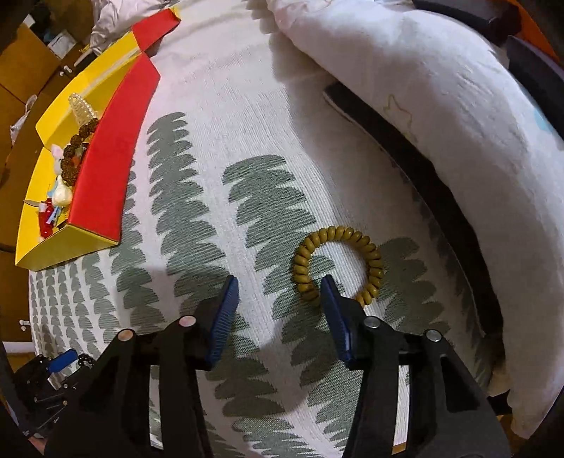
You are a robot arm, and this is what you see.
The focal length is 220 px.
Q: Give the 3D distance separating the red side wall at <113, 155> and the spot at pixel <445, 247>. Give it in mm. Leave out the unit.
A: 287
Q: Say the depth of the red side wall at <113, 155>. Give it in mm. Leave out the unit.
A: 149
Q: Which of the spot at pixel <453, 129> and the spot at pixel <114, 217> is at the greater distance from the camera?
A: spot at pixel <114, 217>
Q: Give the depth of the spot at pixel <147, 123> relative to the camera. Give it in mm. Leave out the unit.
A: 191
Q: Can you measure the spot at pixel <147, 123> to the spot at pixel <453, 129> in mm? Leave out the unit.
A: 266
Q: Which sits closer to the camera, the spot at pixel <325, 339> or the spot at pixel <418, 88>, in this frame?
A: spot at pixel <418, 88>
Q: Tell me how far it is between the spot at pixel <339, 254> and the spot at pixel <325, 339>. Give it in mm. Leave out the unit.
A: 55
